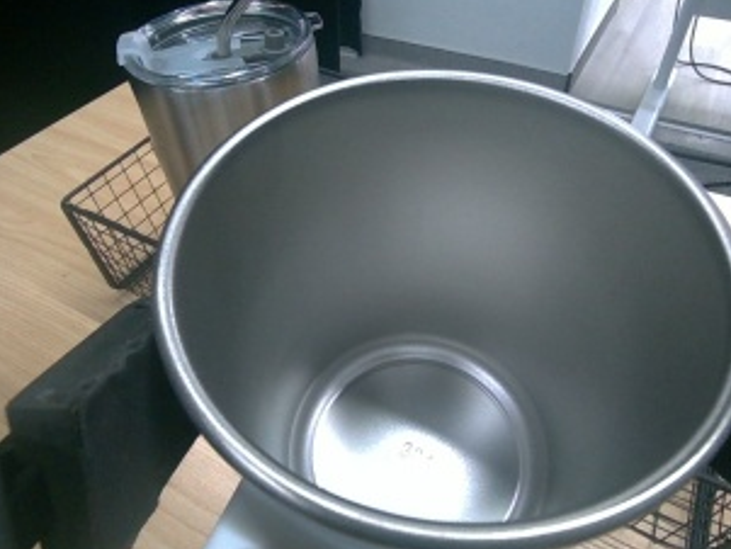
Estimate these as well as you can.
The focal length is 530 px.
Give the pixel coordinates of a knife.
I don't see any knife in this image.
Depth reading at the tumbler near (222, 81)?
Around 22.1 centimetres.
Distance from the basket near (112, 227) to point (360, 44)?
Around 185.6 centimetres.
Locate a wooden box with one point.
I can't see the wooden box here.
